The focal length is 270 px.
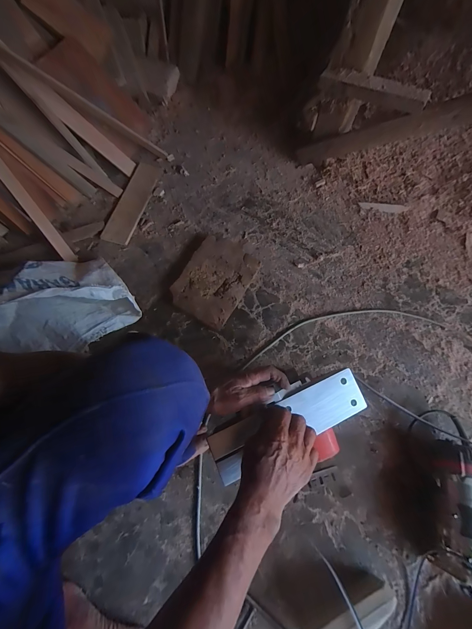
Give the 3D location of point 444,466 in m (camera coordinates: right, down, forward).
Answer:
(0.395, 0.289, 0.504)

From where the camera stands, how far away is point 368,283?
0.71 m

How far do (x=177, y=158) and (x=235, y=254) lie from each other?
44.1 centimetres

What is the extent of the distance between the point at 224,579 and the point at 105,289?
50.8 centimetres

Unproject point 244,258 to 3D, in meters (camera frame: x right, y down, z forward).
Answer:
(0.023, -0.148, 0.698)

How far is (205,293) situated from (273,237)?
266 millimetres

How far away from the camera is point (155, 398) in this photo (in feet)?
0.65

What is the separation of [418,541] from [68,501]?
23.85 inches

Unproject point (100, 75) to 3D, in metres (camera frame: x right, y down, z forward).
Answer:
(-0.405, -0.716, 0.795)

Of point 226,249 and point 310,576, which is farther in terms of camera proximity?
point 226,249

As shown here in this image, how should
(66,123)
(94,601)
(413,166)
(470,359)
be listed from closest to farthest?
(94,601), (470,359), (66,123), (413,166)

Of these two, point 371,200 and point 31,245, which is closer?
point 31,245

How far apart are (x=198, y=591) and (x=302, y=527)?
31.0cm

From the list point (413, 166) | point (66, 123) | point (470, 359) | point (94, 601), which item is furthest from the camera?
point (413, 166)

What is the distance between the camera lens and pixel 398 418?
57.3 centimetres

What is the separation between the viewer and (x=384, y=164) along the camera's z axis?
795 mm

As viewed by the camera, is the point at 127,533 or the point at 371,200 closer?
the point at 127,533

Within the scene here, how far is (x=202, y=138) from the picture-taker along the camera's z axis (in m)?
0.90

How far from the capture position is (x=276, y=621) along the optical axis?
17.92 inches

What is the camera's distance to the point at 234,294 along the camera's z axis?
66.4 cm

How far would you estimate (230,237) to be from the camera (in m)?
0.76

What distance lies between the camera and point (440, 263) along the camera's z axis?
0.73 metres

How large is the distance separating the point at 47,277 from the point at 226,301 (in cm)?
38.3
